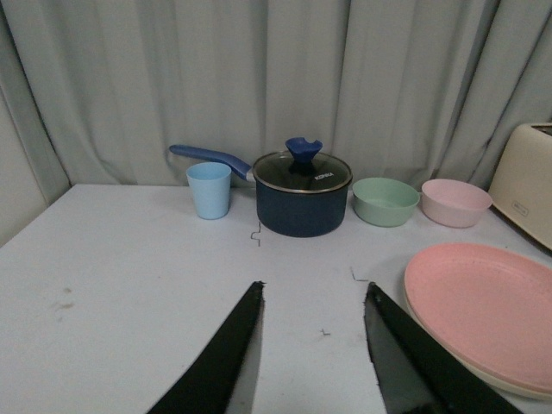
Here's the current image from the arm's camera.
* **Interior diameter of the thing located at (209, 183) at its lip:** 68mm
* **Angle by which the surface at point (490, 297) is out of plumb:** 89 deg
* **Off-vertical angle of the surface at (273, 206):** 6 deg
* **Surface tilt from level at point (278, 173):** 5 deg
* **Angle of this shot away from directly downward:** 60 deg
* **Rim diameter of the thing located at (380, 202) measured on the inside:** 111mm
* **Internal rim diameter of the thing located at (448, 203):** 112mm
